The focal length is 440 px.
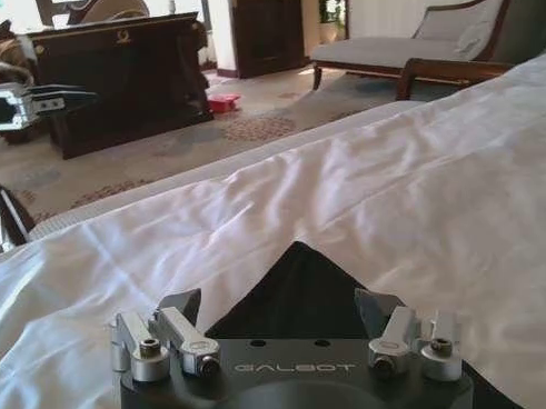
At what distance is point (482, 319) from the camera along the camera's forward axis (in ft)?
1.285

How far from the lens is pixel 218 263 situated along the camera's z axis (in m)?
0.490

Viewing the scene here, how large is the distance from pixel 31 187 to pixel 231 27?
295.5cm

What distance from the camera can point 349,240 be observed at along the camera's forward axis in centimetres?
51.2

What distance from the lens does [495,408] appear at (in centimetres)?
31.0

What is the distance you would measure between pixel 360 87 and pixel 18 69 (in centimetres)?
283.0

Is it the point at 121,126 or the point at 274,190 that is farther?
the point at 121,126

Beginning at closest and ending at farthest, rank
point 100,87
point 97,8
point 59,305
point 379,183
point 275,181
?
point 59,305 → point 379,183 → point 275,181 → point 100,87 → point 97,8

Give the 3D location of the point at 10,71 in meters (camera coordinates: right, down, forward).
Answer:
(-1.969, -0.999, 3.168)

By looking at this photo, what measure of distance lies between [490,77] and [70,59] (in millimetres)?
2462

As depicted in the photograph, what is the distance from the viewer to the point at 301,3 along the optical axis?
16.404ft

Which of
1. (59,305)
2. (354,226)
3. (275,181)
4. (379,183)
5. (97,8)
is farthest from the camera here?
(97,8)

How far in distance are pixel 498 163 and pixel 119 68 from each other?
292.5cm

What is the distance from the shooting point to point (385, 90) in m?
3.784

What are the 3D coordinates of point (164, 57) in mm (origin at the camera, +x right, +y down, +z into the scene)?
(-831, -1124, 3275)

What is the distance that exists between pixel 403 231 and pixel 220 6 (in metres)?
4.763

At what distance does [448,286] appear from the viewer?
0.437m

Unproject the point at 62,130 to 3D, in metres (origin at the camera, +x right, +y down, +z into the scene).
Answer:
(-1.416, -0.499, 2.869)

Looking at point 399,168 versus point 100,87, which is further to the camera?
point 100,87

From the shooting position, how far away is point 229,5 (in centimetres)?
455.1

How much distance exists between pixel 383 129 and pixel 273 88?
360.9 centimetres

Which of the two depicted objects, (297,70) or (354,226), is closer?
(354,226)

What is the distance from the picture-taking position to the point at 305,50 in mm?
5223
